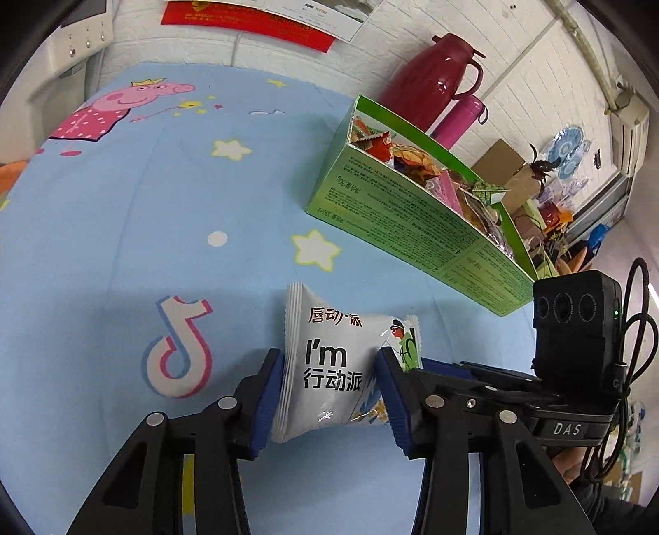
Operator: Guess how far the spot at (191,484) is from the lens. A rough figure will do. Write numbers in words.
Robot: eight centimetres
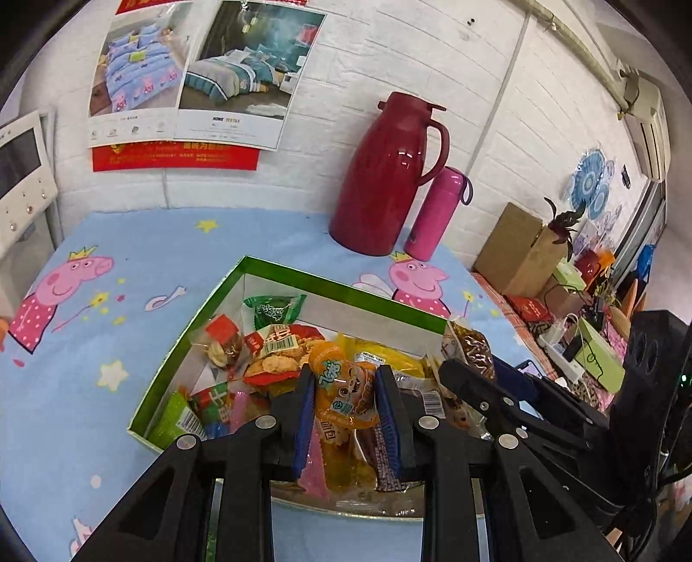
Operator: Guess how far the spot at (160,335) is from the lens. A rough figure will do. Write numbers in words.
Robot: twenty-four centimetres
